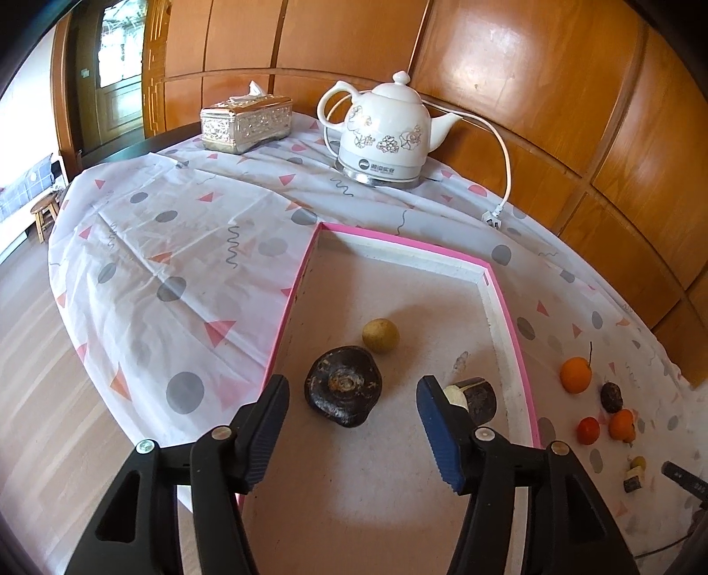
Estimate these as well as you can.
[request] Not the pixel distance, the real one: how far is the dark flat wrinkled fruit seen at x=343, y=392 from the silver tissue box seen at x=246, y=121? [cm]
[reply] 49.1 centimeters
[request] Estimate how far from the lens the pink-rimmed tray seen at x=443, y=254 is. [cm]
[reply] 26.5 centimeters
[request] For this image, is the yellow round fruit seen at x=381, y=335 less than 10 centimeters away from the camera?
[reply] nope
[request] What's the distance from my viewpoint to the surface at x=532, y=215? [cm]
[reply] 42.2 centimeters
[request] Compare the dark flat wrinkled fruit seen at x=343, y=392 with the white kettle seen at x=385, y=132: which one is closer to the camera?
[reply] the dark flat wrinkled fruit
